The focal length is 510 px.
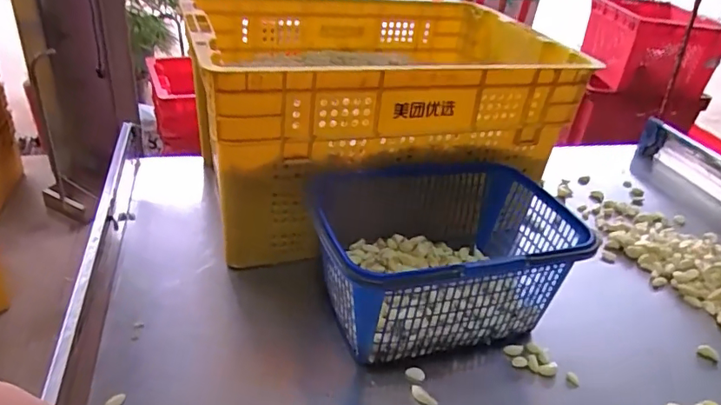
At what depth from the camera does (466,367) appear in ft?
2.169

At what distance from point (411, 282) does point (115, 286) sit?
0.423 m

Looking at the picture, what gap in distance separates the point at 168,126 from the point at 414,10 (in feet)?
3.734

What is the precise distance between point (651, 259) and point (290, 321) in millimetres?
615

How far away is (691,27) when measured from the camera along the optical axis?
2.040m

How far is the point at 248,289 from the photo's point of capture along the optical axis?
75.9 cm

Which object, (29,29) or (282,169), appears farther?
(29,29)

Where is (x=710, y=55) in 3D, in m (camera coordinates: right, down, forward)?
(1.415, -0.596, 2.081)

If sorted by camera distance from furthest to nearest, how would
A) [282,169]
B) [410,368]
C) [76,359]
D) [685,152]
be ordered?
1. [685,152]
2. [282,169]
3. [410,368]
4. [76,359]

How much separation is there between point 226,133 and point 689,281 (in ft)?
2.452

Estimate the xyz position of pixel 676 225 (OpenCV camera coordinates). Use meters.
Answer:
(0.612, 0.045, 0.996)

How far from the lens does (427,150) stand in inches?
29.90

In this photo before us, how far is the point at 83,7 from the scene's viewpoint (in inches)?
80.92

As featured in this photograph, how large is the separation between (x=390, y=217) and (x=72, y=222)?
192.7cm

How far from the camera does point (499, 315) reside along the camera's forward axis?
0.646 m

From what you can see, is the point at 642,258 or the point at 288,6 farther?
the point at 288,6

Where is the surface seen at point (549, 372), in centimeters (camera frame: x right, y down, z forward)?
(23.7, 21.3, 64.6)

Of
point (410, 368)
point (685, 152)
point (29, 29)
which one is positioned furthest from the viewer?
point (29, 29)

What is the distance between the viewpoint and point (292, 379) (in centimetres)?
65.1

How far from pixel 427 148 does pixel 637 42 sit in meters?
1.817

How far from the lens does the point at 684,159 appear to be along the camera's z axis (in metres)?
1.196

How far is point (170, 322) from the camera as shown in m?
0.701

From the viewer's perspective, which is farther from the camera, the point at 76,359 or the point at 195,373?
the point at 195,373
